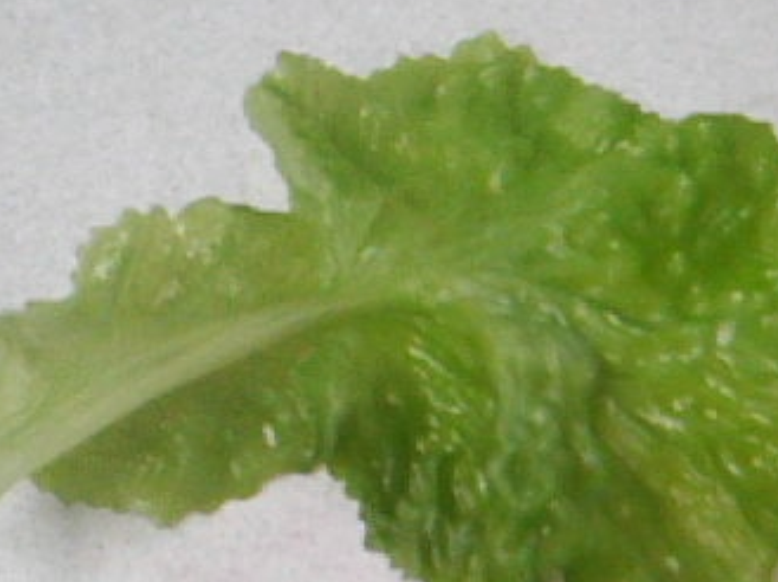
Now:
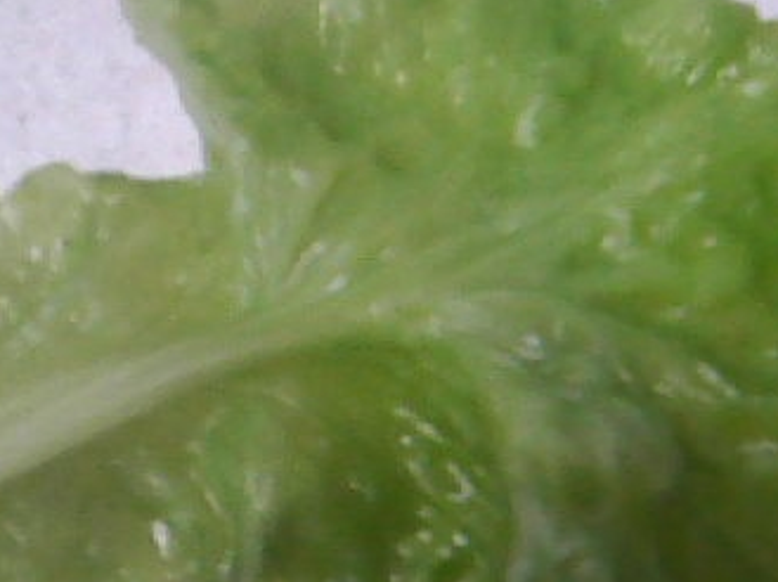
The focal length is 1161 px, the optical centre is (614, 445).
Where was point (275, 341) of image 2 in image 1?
[359, 309]
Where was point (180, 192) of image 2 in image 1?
[284, 218]
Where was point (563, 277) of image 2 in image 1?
[532, 260]
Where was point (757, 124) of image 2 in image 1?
[643, 162]
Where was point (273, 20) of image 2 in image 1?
[336, 119]
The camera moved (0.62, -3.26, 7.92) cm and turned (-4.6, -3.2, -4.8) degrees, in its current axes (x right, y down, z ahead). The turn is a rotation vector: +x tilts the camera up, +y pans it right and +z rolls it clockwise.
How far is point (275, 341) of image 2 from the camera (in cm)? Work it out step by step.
Same point in image 1: (359, 309)
Lens distortion: small
Without the rotation = (359, 309) rotated by (4.6, 3.2, 4.8) degrees = (439, 197)
Parallax in x = 439 - 275 = 164 px
Pixels from centre = 439 - 614 = -175 px
Depth = (focal length * move right - pixels from centre * move ahead) / parallax = (1161 * 0.62 - (-175) * 7.92) / 164 = (719.82 - (-1386)) / 164 = 2105.82 / 164 = 12.8 cm
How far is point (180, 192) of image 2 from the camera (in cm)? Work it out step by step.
Same point in image 1: (284, 218)
Lens distortion: small
Without the rotation = (284, 218) rotated by (4.6, 3.2, 4.8) degrees = (371, 99)
Parallax in x = 371 - 180 = 191 px
Pixels from centre = 371 - 614 = -243 px
Depth = (focal length * move right - pixels from centre * move ahead) / parallax = (1161 * 0.62 - (-243) * 7.92) / 191 = (719.82 - (-1924.56)) / 191 = 2644.38 / 191 = 13.8 cm
